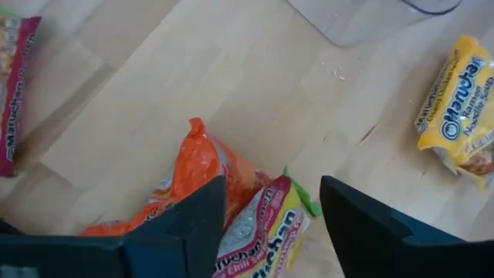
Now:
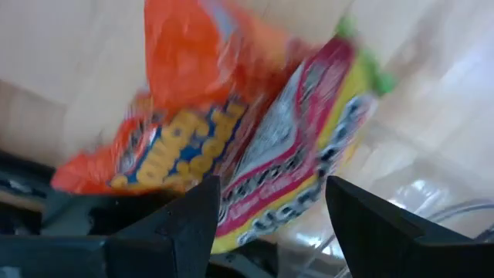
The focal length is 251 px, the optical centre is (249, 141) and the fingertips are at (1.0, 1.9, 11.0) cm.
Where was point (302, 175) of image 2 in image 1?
[258, 259]
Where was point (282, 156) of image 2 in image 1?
[245, 247]
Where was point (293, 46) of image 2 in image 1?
[258, 176]
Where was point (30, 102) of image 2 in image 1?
[56, 184]
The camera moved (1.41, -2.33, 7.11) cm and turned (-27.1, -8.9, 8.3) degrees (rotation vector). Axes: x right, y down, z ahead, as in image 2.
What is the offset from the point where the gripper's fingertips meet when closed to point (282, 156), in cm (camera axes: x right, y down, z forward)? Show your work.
In image 1: (245, 247)
Lens distortion: small
Corrected for the turn = (245, 247) rotated by (27.1, 8.9, -8.3) degrees = (290, 120)
Shift in y = 120 - 156 = -36 px
Pixels from centre = 120 - 141 = -21 px
Depth = (focal length * move down - pixels from centre * move ahead) / shift = (251 * (-2.33) - (-21) * 7.11) / (-36) = (-584.83 - (-149.31)) / (-36) = -435.52 / (-36) = 12.1 cm
Right of the camera = (x - centre x) * depth / focal length = (282 - 249) * 12.1 / 251 = 1.6 cm
Down from the camera = (y - centre y) * depth / focal length = (156 - 141) * 12.1 / 251 = 0.7 cm
From the fingertips = (right, down, depth) - fingertips = (1.6, 0.7, 12.1) - (1.0, 1.9, 11.0) = (0.6, -1.2, 1.1) cm
Would the fingertips close on that exact spot? maybe
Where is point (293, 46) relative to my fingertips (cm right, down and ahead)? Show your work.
In image 1: (258, 176)
Lens distortion: small
Corrected for the turn = (258, 176) rotated by (27.1, 8.9, -8.3) degrees = (296, 49)
Shift in x = 296 - 293 = 3 px, too small to triangulate
Estimated depth ~ 15.6 cm
Right of the camera = (x - centre x) * depth / focal length = (293 - 249) * 15.6 / 251 = 2.7 cm
Down from the camera = (y - centre y) * depth / focal length = (46 - 141) * 15.6 / 251 = -5.9 cm
From the fingertips = (right, down, depth) - fingertips = (2.7, -5.9, 15.6) - (1.0, 1.9, 11.0) = (1.7, -7.8, 4.6) cm
Would the fingertips close on that exact spot? no
